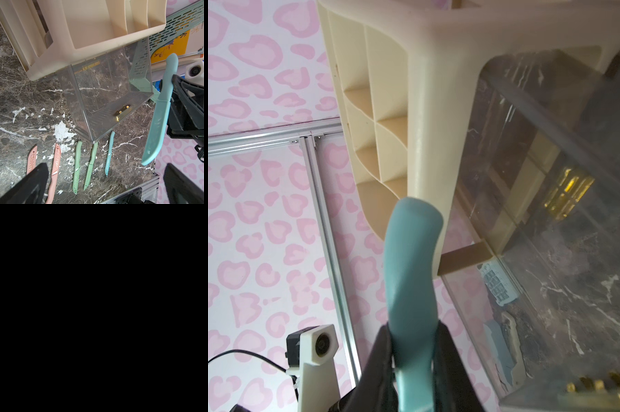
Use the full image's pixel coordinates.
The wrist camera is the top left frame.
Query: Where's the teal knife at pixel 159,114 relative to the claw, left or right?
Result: right
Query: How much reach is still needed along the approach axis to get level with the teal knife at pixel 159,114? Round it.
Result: 7 cm
